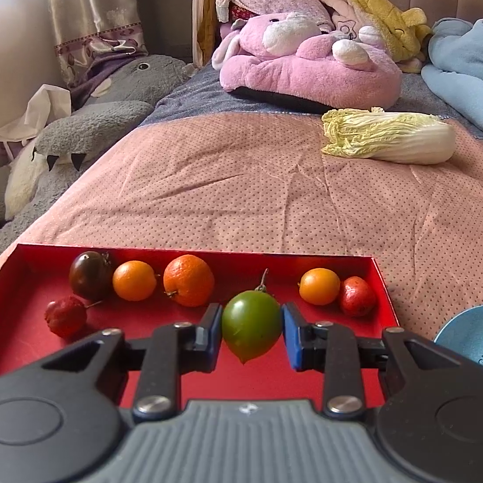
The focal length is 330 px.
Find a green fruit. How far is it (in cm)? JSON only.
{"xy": [250, 326], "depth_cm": 13.8}
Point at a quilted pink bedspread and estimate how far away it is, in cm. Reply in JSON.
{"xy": [463, 233], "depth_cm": 32.5}
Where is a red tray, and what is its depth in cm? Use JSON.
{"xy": [4, 336], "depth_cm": 20.8}
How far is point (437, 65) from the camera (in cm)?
89.0
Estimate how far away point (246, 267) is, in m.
0.269
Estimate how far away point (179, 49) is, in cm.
164.6
